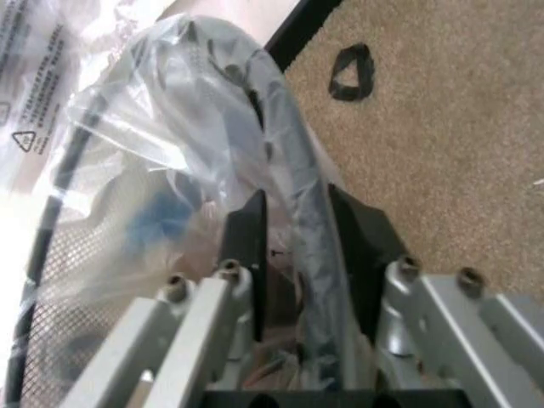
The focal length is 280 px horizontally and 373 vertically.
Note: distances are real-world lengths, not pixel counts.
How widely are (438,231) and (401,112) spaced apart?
114 mm

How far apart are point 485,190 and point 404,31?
0.577 ft

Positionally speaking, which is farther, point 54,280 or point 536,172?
point 536,172

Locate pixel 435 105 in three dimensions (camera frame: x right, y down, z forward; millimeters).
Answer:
(191, -87, 314)

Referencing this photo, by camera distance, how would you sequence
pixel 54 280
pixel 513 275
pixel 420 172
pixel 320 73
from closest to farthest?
pixel 54 280, pixel 513 275, pixel 420 172, pixel 320 73

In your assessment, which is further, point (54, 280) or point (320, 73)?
point (320, 73)

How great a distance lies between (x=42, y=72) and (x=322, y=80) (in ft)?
1.080

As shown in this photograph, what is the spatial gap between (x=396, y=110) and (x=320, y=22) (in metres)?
0.156

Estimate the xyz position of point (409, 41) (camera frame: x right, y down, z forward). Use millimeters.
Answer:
(174, -154, 340)

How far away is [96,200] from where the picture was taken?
0.586 feet

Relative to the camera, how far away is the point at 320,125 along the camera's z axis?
0.388 meters

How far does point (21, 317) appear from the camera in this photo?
0.570 feet

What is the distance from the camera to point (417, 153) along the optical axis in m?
0.316

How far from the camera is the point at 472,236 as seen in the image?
277mm

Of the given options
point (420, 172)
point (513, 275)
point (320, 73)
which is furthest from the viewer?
point (320, 73)

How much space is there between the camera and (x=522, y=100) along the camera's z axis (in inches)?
10.70

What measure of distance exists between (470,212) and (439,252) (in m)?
0.042

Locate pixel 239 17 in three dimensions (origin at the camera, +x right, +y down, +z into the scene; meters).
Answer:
(-0.039, -0.185, 0.359)

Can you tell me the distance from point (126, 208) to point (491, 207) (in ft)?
1.078

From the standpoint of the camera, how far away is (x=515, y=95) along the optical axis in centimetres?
27.5

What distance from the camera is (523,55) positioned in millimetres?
276

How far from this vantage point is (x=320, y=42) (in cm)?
40.8
